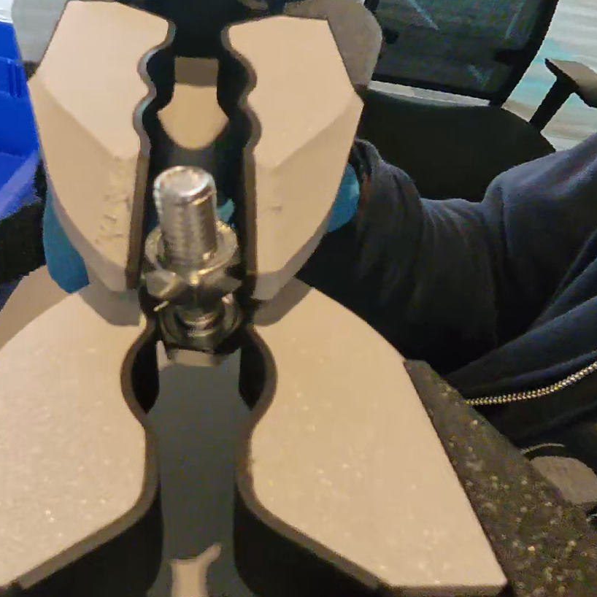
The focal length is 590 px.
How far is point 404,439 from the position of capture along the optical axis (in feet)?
0.270

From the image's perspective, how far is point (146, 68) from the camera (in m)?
0.124

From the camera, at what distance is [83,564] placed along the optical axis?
62 mm

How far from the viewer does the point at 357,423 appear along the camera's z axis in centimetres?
8.4

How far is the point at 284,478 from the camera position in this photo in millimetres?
74

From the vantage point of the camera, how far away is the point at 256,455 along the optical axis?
77mm

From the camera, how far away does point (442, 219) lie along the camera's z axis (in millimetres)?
376

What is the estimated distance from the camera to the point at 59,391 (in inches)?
3.23

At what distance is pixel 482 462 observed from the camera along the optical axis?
81 mm
